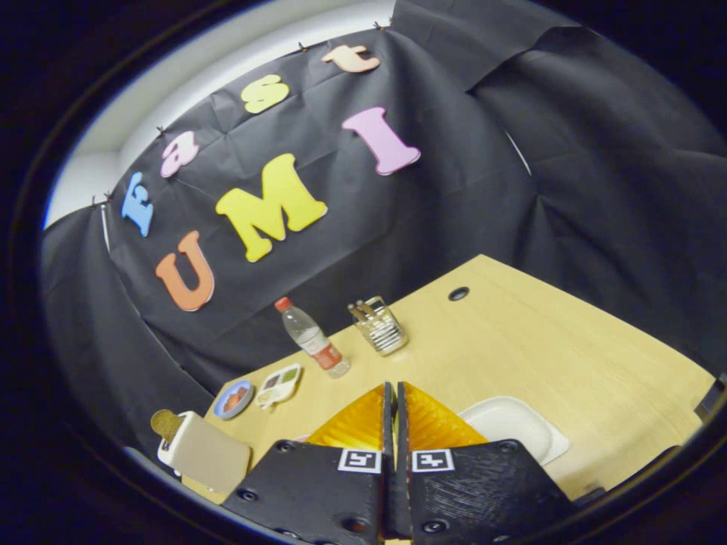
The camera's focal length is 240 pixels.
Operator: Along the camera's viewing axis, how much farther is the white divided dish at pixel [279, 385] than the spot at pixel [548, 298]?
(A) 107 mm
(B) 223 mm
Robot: B
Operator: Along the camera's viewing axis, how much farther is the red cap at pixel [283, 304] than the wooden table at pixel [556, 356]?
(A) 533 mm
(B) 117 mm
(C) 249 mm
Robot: C
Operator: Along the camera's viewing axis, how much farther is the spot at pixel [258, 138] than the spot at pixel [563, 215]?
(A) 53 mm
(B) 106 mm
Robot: B
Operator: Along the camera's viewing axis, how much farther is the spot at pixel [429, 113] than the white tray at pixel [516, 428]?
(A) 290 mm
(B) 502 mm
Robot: B
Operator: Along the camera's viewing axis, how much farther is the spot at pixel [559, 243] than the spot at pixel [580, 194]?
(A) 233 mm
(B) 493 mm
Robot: A
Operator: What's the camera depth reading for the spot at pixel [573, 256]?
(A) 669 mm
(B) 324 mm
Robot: A
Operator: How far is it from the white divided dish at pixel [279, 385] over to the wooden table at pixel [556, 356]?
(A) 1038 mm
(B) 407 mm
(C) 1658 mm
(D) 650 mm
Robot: D
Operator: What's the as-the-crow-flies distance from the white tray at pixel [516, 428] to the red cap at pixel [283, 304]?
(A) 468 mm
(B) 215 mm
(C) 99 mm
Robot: A
